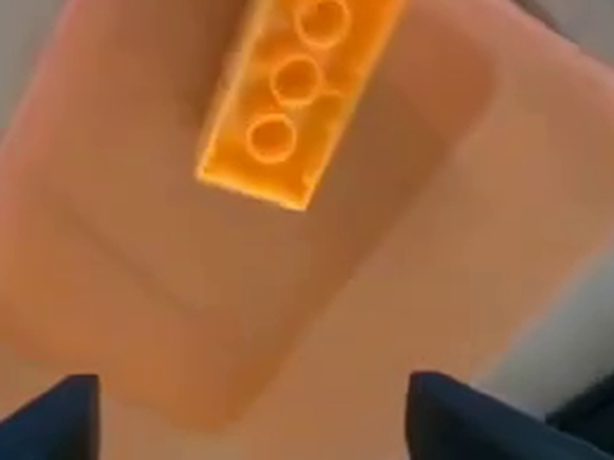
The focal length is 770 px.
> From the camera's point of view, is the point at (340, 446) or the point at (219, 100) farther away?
the point at (340, 446)
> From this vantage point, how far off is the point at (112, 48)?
roughly 21.4 cm
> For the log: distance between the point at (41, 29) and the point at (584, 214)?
roughly 15.0 cm
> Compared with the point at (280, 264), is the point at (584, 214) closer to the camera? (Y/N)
Y
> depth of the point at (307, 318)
roughly 25.3 cm
